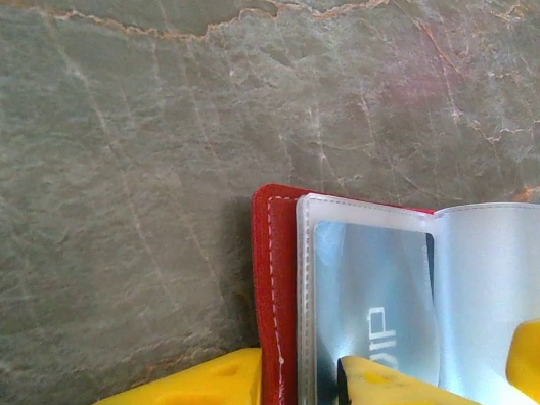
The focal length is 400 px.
Query: Does going left move the gripper toward the blue credit card @ (375, 314)?
Result: no
Query: Seen from the wrist camera, is moving the red wallet @ (273, 199) toward the blue credit card @ (375, 314) a move to the right or to the left?
Result: right
Query: In this image, which way should the gripper move vertically to get closer to the red wallet @ (273, 199)? Answer up or down.
Result: up
